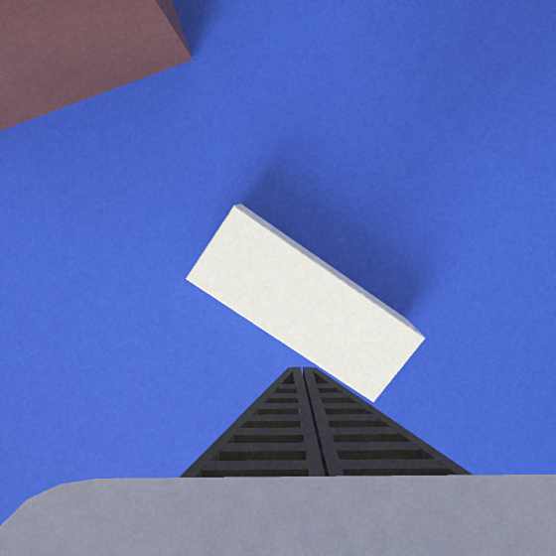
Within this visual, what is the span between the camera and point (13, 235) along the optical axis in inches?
7.63

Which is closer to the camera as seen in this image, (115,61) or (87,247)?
(115,61)

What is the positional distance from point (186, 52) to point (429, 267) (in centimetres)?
14.6

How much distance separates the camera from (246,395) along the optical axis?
0.690ft

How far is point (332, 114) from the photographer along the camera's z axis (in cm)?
18.2

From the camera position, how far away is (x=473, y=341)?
0.670 ft

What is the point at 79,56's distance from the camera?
142 millimetres

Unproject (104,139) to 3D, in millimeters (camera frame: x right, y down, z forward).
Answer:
(-79, -64, 185)

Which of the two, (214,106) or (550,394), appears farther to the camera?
(550,394)

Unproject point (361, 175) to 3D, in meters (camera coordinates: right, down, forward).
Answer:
(0.039, -0.048, 0.188)

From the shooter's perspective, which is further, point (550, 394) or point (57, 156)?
point (550, 394)

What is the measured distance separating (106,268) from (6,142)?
72mm

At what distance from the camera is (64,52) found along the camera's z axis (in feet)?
0.445

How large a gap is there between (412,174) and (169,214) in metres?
0.116

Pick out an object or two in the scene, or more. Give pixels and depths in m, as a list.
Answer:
- block (305, 303): 0.170 m

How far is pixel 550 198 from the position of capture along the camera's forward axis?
0.623 feet

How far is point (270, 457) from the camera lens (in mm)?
78

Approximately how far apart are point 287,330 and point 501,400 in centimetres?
12.6
